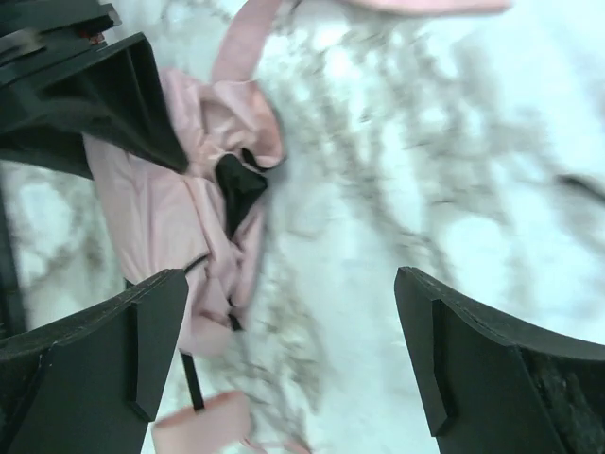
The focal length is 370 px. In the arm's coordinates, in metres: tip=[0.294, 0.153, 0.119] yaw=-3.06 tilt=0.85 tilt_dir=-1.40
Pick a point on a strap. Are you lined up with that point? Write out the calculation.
Strap: pixel (240, 51)
Where the gripper would land if it went straight down: (311, 254)
Offset right in the image ≈ -0.049 m
Offset up in the image ≈ 0.141 m
Image right, in the arm's axes = (cos(yaw), sin(yaw)) = (cos(-3.06), sin(-3.06)) = (-0.997, -0.082)
Image up, in the arm's axes = (-sin(yaw), cos(yaw)) = (0.082, -0.997)
Move = offset right · image right + offset up · image up = -0.049 · (-0.997, -0.082) + 0.141 · (0.082, -0.997) = (0.060, -0.137) m
Goal = tip + move = (0.294, 0.153) + (0.060, -0.137) = (0.354, 0.016) m
Distance to move = √(0.060² + (-0.137)²) = 0.150 m
Lined up (within 0.02 m)? 0.150 ≥ 0.02, so no
